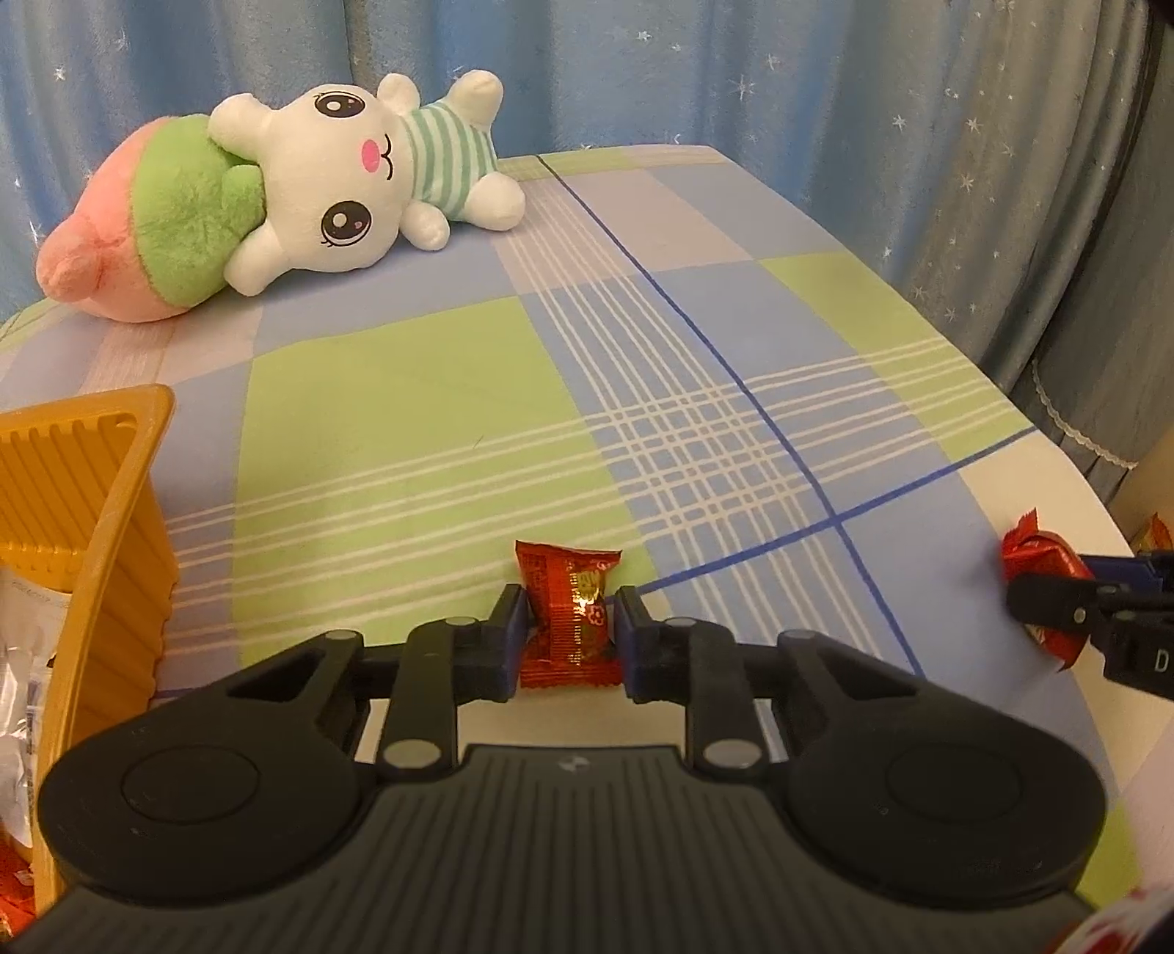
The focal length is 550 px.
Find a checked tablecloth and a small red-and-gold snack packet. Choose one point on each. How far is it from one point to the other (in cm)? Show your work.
Checked tablecloth: at (410, 412), depth ≈ 22.2 cm
Small red-and-gold snack packet: at (568, 606), depth ≈ 14.5 cm
Gap in the image plane ≈ 9.0 cm
Depth gap = 22.2 − 14.5 = 7.7 cm
Distance = √(gap in the image plane² + depth gap²) = √(9.0² + 7.7²) = 11.8 cm
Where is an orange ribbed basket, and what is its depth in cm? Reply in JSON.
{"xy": [109, 529], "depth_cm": 10.7}
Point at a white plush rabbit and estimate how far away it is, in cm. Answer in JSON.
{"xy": [351, 184], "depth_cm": 25.3}
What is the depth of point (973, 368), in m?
0.243
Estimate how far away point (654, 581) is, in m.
0.174
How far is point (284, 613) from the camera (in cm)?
16.4
